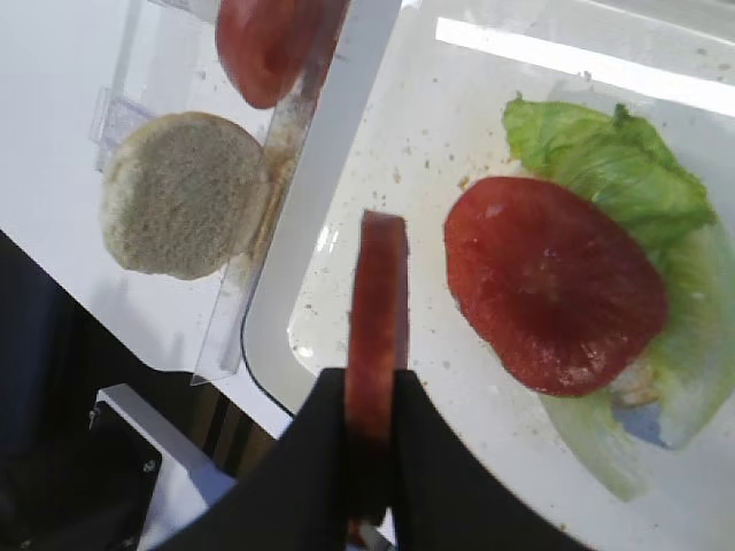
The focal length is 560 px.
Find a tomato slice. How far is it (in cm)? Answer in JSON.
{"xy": [554, 301], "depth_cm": 18.6}
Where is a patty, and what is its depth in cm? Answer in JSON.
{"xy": [378, 301], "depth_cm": 10.0}
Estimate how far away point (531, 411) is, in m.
0.23
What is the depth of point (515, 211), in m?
0.19
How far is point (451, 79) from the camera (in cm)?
24.1
